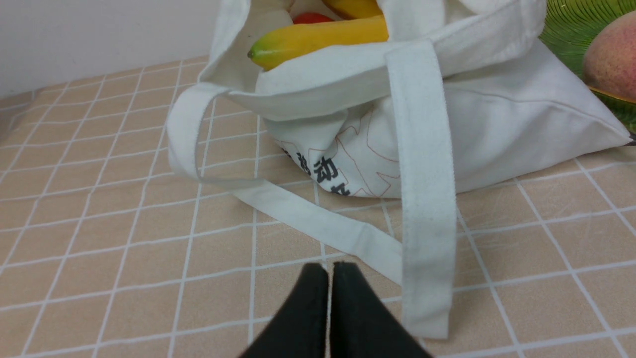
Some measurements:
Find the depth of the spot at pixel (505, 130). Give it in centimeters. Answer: approx. 27.8 cm
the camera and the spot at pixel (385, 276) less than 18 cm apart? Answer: no
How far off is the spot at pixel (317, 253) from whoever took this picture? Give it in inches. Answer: approx. 11.6 in
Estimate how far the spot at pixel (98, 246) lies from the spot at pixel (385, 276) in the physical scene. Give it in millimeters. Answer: approx. 208 mm
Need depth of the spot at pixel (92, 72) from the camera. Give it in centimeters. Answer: approx. 53.2 cm
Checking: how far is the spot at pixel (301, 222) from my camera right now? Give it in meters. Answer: approx. 0.315 m
